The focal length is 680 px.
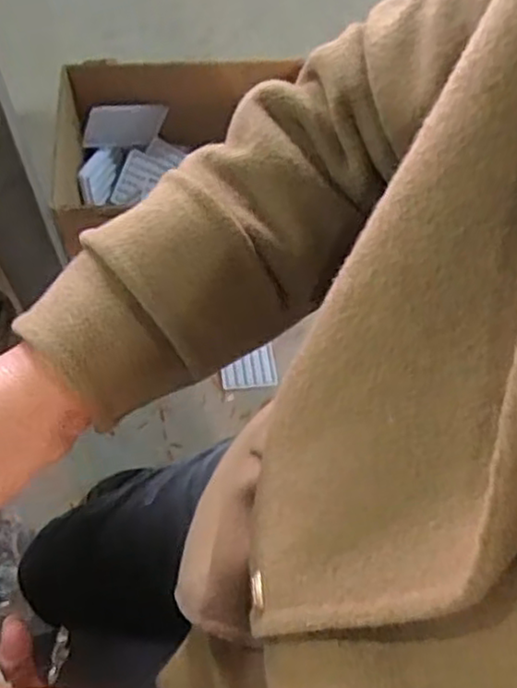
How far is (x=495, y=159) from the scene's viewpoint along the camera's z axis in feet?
0.631

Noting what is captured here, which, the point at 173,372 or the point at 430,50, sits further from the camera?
the point at 173,372

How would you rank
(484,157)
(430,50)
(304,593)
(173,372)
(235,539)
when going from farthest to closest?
(235,539), (173,372), (430,50), (304,593), (484,157)

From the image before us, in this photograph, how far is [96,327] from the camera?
273 millimetres

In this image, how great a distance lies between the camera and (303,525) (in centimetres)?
23.4

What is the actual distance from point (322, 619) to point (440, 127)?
6.09 inches

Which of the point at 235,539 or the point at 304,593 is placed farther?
the point at 235,539

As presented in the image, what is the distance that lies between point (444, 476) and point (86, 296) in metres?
0.159

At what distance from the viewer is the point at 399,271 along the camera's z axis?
0.689ft

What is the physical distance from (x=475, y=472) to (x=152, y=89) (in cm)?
99.1

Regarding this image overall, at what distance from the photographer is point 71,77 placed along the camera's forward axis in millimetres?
1020

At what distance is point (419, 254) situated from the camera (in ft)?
0.676

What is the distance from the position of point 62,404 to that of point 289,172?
140 mm

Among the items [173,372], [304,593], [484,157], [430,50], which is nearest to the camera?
[484,157]

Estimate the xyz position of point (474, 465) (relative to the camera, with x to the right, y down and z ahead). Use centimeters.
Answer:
(6.1, 3.6, 19.6)

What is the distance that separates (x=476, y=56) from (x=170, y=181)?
147 millimetres

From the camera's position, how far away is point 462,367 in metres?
0.200

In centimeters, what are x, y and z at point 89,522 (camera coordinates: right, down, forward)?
(-15.4, 16.3, 59.4)

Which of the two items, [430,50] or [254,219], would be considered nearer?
[430,50]

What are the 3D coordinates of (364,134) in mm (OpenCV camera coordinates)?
(45, -89, 309)

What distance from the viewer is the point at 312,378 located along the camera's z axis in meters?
0.236

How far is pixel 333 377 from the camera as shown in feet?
0.750

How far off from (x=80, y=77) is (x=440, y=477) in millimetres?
976
